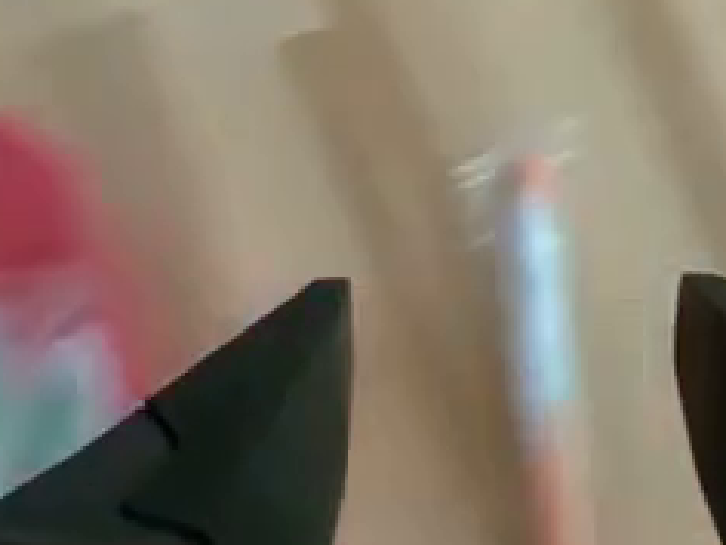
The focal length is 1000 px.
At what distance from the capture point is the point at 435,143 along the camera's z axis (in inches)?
9.77

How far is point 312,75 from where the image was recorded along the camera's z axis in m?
0.249

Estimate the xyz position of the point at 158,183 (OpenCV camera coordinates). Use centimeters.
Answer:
(-4.9, -2.2, 24.6)

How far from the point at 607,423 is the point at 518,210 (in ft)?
0.182

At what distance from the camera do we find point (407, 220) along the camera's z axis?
0.246m

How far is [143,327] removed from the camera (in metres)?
0.243

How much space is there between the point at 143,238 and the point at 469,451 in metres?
0.093

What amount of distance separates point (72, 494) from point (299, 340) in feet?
0.094

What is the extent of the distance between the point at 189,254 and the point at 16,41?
6.8 centimetres

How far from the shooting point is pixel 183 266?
0.244m

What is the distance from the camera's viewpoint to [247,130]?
24.7cm

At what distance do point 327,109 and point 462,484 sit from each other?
96 millimetres

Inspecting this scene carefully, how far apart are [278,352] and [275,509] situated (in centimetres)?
1.5

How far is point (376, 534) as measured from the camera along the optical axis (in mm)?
240

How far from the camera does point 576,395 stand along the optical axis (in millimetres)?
243

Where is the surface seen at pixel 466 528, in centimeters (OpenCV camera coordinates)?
(2.5, 5.9, 24.0)

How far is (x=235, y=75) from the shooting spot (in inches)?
9.79

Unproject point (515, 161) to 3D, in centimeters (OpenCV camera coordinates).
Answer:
(3.8, -2.8, 24.8)
